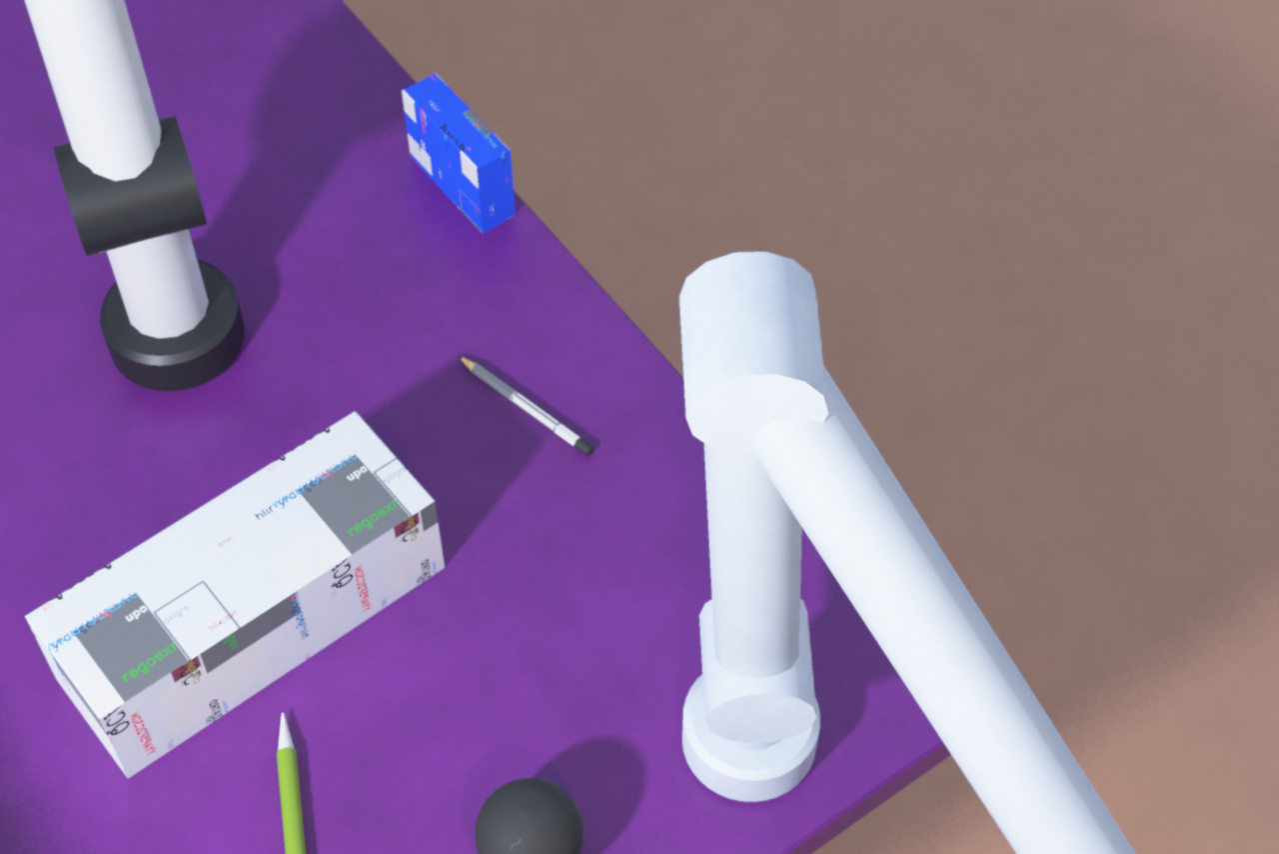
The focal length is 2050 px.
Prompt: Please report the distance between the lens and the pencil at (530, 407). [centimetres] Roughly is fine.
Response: 124 centimetres

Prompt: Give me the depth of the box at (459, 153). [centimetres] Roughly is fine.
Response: 129 centimetres

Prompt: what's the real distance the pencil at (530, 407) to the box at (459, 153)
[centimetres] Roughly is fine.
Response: 17 centimetres

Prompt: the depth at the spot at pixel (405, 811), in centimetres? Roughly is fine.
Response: 110 centimetres

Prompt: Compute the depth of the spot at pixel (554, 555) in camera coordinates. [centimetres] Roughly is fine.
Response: 119 centimetres

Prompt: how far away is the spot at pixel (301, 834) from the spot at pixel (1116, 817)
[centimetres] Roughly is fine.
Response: 114 centimetres

